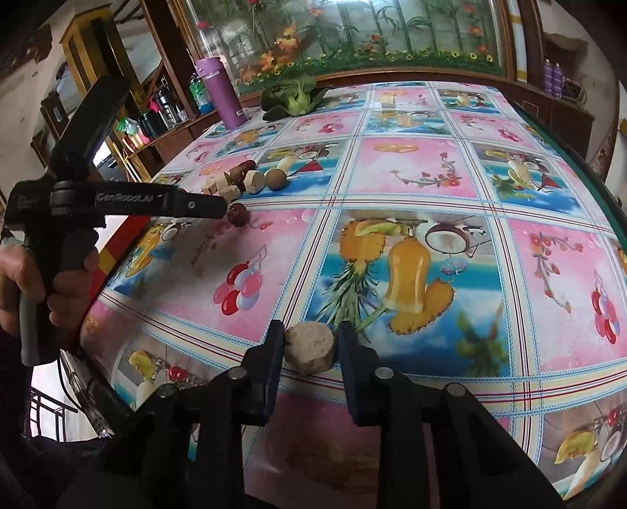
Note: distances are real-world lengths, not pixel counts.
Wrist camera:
Q: What's the spatial distance between the point at <227, 267> and the point at <431, 176>? A rough figure will do. Answer in a sentence.
A: A string stretched from the point at <227, 267> to the point at <431, 176> would measure 0.20 meters.
Q: Is the point at <375, 186> at a shallower depth than the point at <303, 373>?
A: nope
Q: Okay, the point at <201, 198> versus the point at <431, 176>: which one's closer to the camera? Answer in a sentence.
A: Comparing the point at <201, 198> and the point at <431, 176>, the smaller distance from the camera belongs to the point at <201, 198>.
